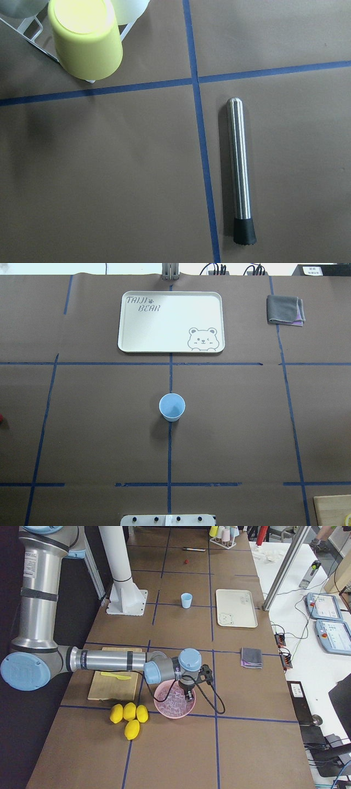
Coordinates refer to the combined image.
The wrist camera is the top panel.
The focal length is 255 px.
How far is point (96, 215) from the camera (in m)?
0.37
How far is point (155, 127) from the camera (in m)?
0.38
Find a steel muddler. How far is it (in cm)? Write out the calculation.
Location: (239, 175)
Endpoints: (230, 98), (245, 245)
Size in the image = √((245 - 230)² + (245 - 98)²) = 148 px
Actual size ≈ 20.6 cm
Depth = focal length · actual size / size in the image = 255 · 20.6 / 148 = 35.5 cm
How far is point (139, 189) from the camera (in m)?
0.37
